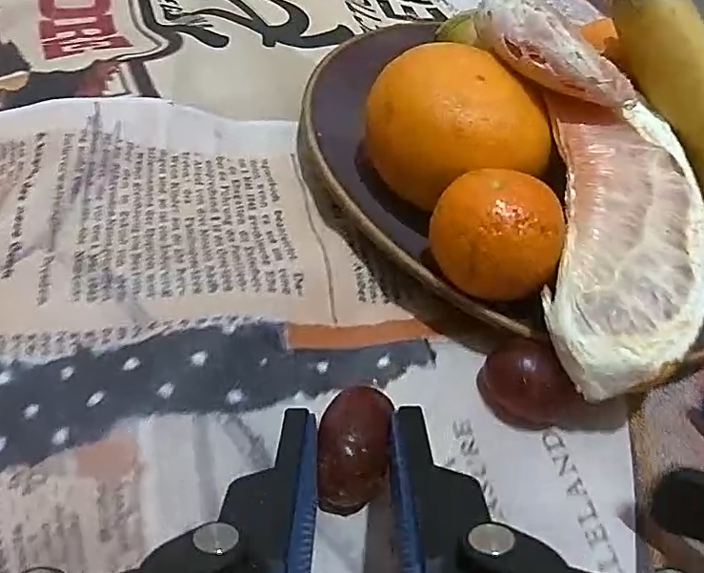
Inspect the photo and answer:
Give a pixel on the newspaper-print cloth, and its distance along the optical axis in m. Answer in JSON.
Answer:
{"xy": [71, 236], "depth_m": 0.150}

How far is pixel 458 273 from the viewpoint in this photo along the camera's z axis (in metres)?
0.150

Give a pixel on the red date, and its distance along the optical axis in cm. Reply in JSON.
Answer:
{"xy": [352, 448], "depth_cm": 11.8}

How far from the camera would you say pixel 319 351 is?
15.0 cm

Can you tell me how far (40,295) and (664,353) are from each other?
159mm

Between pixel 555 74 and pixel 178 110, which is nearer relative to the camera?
pixel 555 74

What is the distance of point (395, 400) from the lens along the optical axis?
146 mm

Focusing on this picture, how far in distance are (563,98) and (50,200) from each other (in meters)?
0.162

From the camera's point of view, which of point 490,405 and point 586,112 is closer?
point 490,405

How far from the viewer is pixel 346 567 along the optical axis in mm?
113

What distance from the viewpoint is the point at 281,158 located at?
19.8cm

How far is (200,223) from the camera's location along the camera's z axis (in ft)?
0.547

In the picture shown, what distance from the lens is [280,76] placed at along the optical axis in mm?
233

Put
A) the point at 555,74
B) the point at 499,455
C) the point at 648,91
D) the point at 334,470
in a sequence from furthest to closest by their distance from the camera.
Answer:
the point at 648,91 → the point at 555,74 → the point at 499,455 → the point at 334,470

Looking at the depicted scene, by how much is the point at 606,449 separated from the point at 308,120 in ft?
0.455

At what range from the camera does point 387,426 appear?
0.122 metres

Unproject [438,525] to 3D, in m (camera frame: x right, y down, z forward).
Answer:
(0.013, 0.036, 0.083)

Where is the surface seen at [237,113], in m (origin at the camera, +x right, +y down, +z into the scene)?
(-0.042, -0.063, 0.207)

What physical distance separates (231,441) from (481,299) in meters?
0.075

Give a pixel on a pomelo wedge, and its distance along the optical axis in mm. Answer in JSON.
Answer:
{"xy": [638, 275], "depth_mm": 144}
